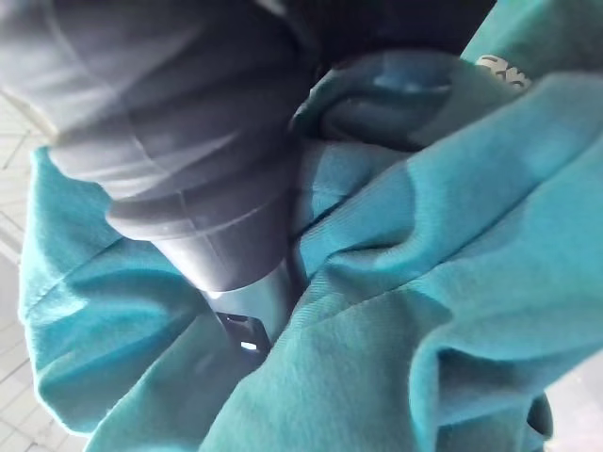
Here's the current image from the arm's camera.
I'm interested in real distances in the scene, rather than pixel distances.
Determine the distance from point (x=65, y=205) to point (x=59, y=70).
Approx. 0.036 meters.
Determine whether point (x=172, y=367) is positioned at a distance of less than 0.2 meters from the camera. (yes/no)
Yes.
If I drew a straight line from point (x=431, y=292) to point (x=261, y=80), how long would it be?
Approx. 0.055 meters.
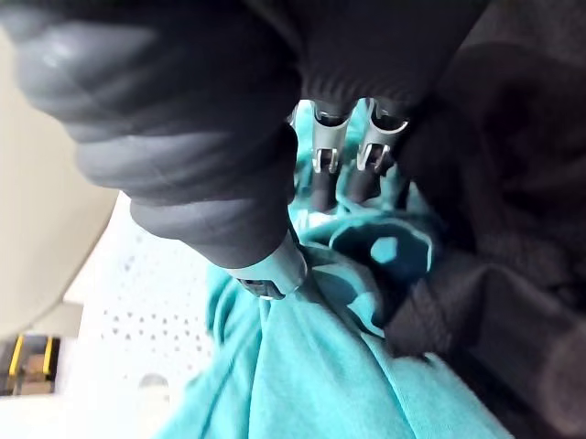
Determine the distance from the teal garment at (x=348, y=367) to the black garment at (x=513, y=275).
Approx. 0.079 meters.
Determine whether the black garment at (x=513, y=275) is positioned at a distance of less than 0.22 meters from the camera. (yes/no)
Yes.
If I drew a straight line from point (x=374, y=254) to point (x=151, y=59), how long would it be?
Approx. 0.126 meters.
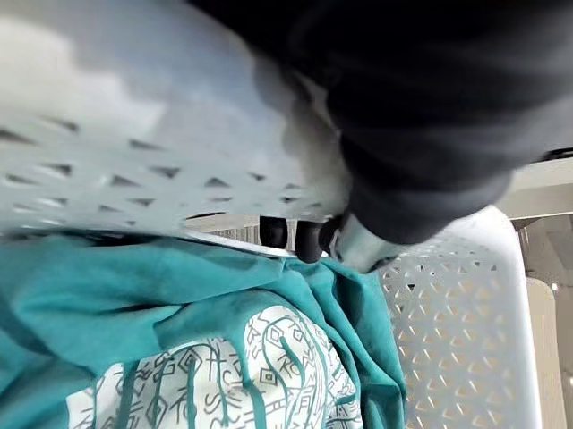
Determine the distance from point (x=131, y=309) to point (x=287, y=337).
Approx. 0.075 meters.
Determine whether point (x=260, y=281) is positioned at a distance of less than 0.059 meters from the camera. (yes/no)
No.
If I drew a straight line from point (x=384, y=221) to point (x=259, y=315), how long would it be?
Approx. 0.094 meters.
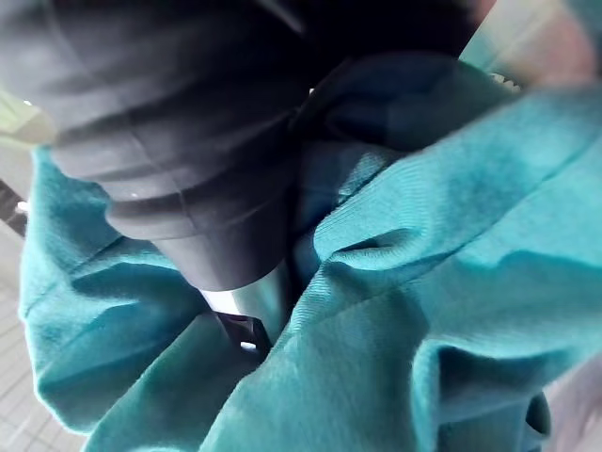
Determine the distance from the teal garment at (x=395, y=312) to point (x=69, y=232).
Approx. 0.079 meters.
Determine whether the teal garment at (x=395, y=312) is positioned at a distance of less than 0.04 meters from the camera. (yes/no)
No.
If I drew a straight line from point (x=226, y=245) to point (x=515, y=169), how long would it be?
Approx. 0.059 meters.
